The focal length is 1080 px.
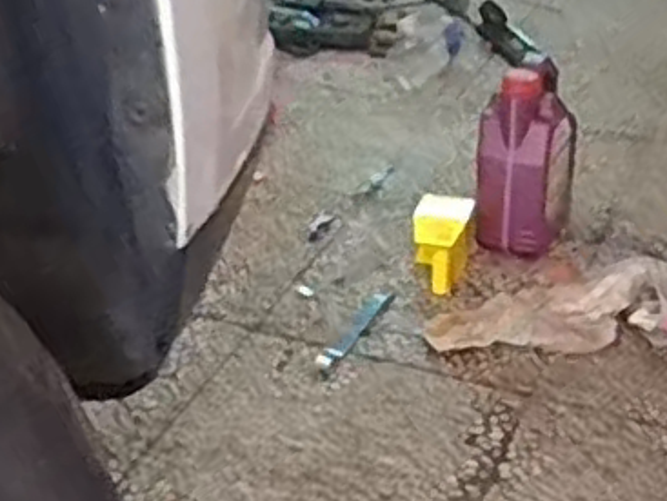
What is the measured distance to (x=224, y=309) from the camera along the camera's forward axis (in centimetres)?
146.3

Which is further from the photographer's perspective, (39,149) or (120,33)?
(39,149)

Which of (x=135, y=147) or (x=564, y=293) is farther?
(x=564, y=293)

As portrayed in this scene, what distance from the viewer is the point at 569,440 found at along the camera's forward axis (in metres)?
1.222

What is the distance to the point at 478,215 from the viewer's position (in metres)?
1.550

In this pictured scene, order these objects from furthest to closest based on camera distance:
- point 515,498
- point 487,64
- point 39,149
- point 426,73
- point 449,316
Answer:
point 487,64 > point 426,73 > point 449,316 > point 515,498 > point 39,149

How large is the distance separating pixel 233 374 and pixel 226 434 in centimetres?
10.5

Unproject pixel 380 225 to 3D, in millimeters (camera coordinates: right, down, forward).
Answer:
(72, -37, 1642)

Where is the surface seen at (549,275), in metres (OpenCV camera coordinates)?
(0.297, 0.034, 1.465)

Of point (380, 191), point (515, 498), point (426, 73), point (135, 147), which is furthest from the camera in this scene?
point (426, 73)

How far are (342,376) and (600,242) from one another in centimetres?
46.9

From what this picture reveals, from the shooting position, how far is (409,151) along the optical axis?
184.8 cm

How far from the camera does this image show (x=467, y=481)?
3.888ft

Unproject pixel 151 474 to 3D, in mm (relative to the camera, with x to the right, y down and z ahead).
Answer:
(-199, 247, 1211)

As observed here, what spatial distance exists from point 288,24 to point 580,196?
0.797 metres

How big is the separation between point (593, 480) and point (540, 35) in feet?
4.390

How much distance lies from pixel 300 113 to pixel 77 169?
4.399ft

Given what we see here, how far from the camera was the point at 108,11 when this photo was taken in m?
0.459

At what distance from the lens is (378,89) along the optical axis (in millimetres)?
2091

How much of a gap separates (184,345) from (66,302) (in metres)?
0.801

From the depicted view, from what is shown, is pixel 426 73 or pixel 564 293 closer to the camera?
pixel 564 293

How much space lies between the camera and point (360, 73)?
2.150 m

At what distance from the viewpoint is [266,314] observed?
145.4cm
